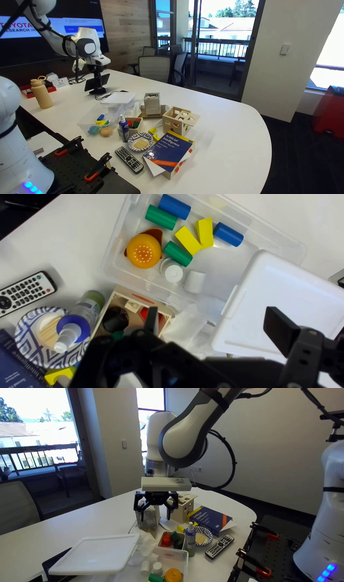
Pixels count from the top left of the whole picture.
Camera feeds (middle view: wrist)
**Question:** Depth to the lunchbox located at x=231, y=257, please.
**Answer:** 46.2 cm

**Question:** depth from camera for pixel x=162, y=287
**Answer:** 45.6 cm

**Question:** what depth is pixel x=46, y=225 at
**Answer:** 39.0 cm

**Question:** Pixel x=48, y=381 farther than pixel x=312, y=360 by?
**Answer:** 36.9 cm

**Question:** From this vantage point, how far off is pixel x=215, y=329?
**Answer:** 38.5 cm

